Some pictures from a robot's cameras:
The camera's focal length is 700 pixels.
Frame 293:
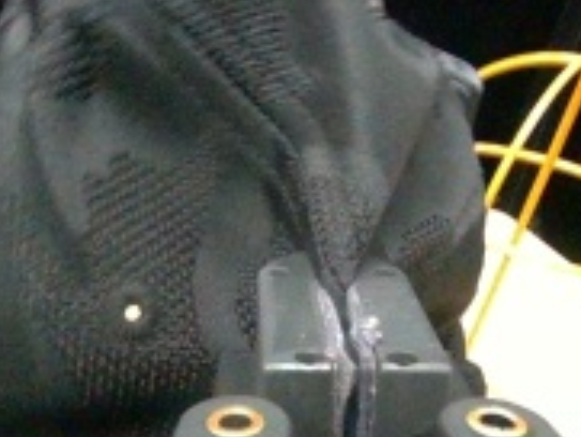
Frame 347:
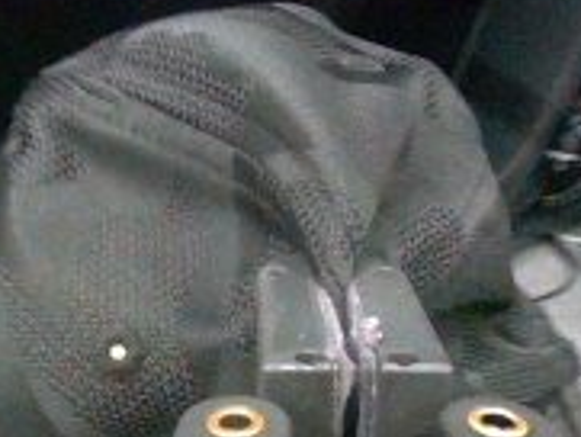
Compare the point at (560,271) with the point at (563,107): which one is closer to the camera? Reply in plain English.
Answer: The point at (563,107) is closer to the camera.
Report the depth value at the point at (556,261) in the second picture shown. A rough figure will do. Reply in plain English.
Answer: 1.87 m, roughly.
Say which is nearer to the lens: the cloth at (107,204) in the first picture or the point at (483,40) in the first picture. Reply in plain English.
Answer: the cloth at (107,204) in the first picture
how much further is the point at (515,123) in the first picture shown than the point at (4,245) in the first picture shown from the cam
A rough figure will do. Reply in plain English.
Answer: My estimate is 1.54 m.
